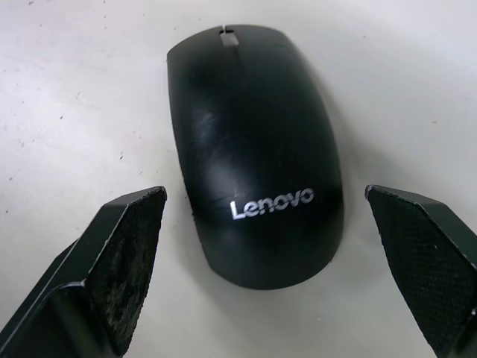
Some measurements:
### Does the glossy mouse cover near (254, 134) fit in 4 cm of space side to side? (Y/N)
N

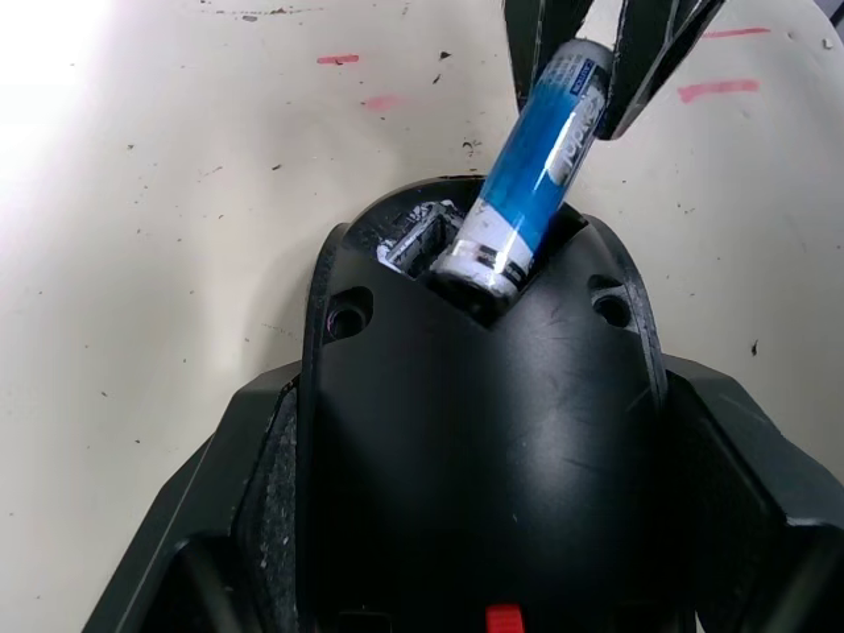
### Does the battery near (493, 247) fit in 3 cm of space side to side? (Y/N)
Y

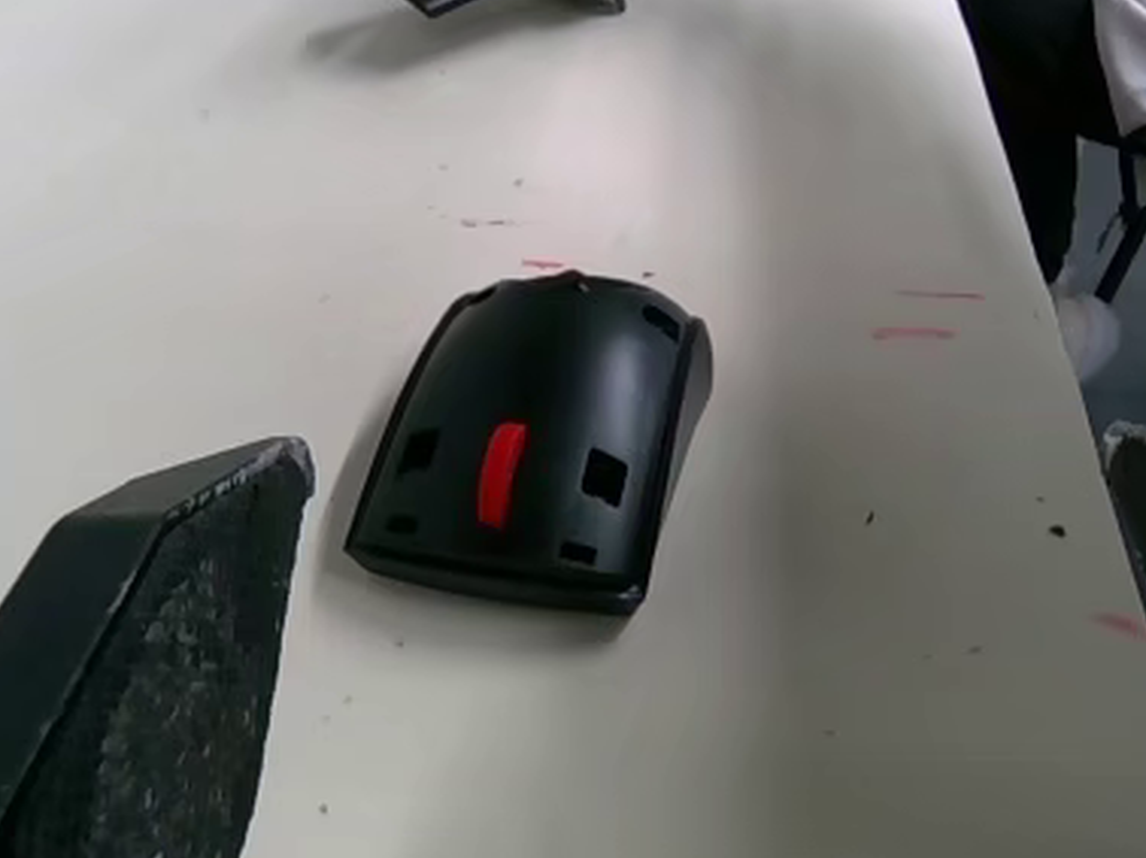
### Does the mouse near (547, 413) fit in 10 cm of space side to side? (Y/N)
Y

